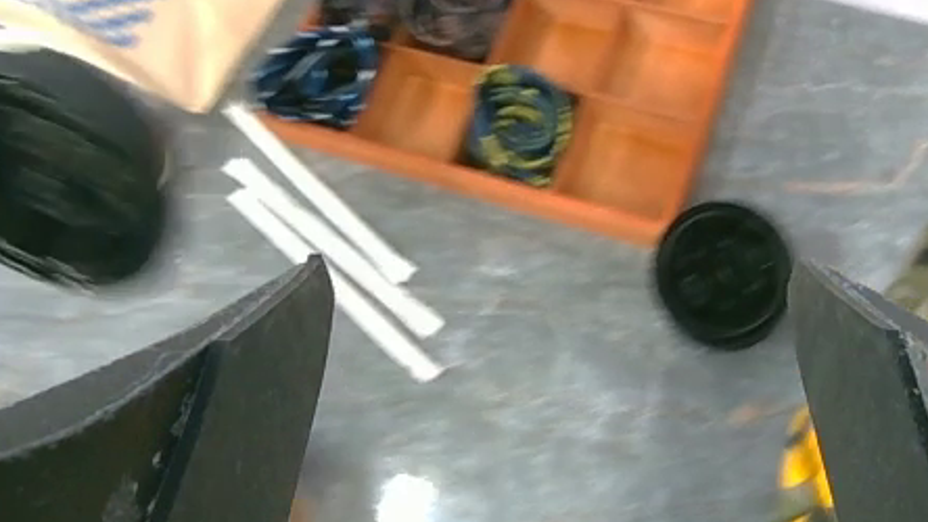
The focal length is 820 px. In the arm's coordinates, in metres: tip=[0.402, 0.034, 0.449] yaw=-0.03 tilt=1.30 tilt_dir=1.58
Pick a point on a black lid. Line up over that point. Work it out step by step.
Black lid: pixel (726, 259)
Going straight down, the gripper lands at: (664, 473)
Offset right in the picture ≈ 0.049 m
Offset up in the picture ≈ 0.124 m
Picture right, in the arm's axes = (cos(yaw), sin(yaw)) = (cos(-0.03), sin(-0.03)) = (1.000, -0.030)
Picture up, in the arm's axes = (-sin(yaw), cos(yaw)) = (0.030, 1.000)
Move = offset right · picture right + offset up · picture up = 0.049 · (1.000, -0.030) + 0.124 · (0.030, 1.000) = (0.053, 0.123) m
Target = tip + move = (0.402, 0.034) + (0.053, 0.123) = (0.455, 0.157) m
Length of the move = √(0.053² + 0.123²) = 0.134 m
Lined up already (within 0.02 m)? 0.134 ≥ 0.02, so no
